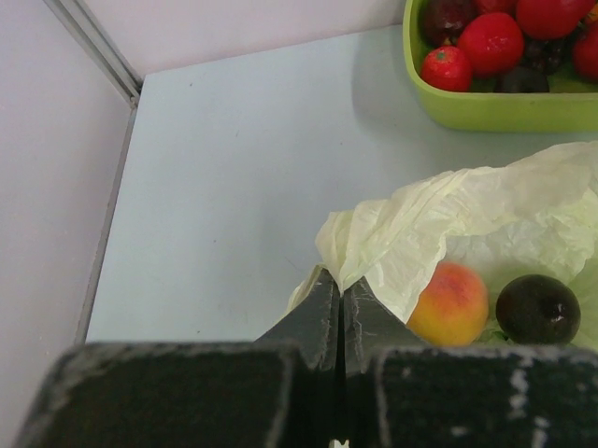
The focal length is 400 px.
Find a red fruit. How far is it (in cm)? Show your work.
Position in the image: (492, 39)
Opposite edges: (467, 57), (518, 30)
Span in pixels = √((518 − 467)² + (57 − 30)²) = 58 px
True span ≈ 6.7 cm
Distance from the camera = focal length × true span ÷ span in pixels = 400 × 6.7 ÷ 58 = 46.2 cm
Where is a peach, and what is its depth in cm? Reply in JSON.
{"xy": [451, 310], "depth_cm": 32.6}
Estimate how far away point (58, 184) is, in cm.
50.1
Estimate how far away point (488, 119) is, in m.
0.47
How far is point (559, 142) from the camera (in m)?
0.48
